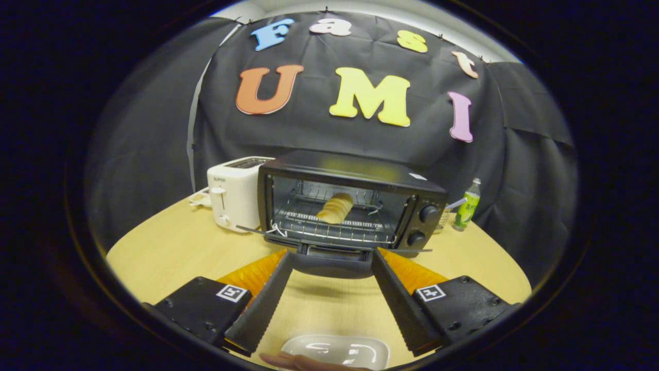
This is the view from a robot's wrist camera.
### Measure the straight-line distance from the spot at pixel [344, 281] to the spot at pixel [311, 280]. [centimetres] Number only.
5.5

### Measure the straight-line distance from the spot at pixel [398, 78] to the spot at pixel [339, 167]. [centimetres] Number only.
70.2

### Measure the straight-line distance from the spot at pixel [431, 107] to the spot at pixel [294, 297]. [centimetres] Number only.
89.5

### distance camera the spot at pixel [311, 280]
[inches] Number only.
9.5

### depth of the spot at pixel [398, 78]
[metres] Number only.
0.576

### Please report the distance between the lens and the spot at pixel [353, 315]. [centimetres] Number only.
17.9

